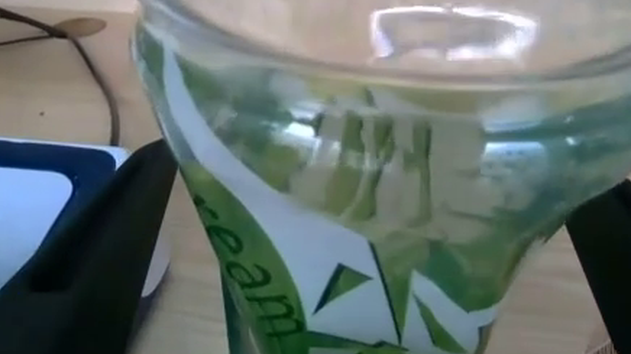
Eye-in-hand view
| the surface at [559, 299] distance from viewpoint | 8 inches |
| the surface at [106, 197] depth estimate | 4 inches |
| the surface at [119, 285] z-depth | 4 inches |
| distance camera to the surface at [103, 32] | 17 inches |
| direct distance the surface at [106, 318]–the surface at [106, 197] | 1 inch |
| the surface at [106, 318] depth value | 3 inches |
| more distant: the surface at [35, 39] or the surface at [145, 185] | The surface at [35, 39] |
